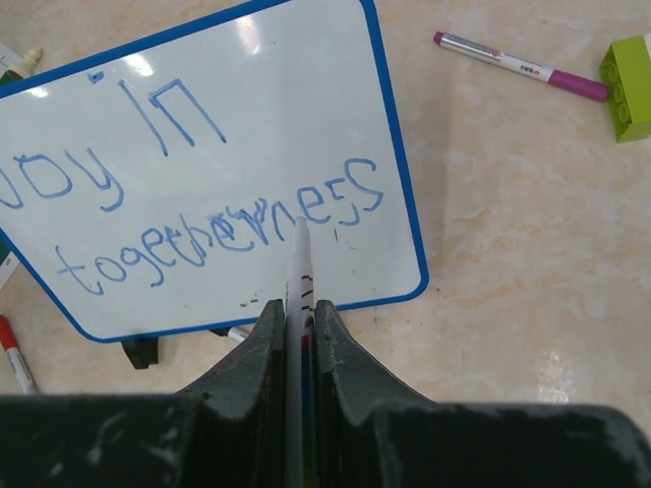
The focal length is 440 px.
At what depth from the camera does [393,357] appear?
33.2 centimetres

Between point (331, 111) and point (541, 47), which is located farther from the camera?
point (541, 47)

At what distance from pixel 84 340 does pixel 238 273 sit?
0.660 feet

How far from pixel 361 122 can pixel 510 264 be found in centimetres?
16.2

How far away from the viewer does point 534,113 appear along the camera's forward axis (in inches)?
13.59

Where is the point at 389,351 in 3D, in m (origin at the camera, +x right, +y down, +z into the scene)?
(0.048, 0.081, 0.334)

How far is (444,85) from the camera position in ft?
1.216

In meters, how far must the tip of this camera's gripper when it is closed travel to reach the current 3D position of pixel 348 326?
0.204

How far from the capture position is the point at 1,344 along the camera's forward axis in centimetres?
42.7

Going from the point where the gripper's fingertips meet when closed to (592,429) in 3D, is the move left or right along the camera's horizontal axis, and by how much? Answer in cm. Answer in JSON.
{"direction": "right", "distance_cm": 2.8}

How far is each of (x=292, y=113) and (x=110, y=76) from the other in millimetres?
105

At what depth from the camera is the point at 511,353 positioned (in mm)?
311

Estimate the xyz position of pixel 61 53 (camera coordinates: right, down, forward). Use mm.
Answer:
(-312, -225, 509)

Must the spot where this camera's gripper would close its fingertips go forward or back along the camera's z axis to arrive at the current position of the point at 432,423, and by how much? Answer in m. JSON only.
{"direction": "back", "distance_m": 0.115}

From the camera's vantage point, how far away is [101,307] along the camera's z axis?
35.4 centimetres

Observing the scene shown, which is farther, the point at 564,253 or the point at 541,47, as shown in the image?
the point at 541,47

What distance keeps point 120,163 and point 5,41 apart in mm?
435

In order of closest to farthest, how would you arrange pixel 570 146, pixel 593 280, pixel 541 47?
1. pixel 593 280
2. pixel 570 146
3. pixel 541 47

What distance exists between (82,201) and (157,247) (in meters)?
0.057

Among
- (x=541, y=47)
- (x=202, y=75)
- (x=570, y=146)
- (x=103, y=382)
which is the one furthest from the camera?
(x=103, y=382)

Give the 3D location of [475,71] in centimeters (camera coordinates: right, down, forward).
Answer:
(12.4, -14.3, 36.6)

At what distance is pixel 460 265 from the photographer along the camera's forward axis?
0.334 meters

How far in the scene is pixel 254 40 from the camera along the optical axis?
22.7 cm

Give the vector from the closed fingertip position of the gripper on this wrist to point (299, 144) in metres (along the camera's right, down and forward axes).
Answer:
(-0.008, -0.080, 0.109)

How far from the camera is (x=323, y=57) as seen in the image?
0.228 metres

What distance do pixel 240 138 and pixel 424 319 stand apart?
18.7 centimetres
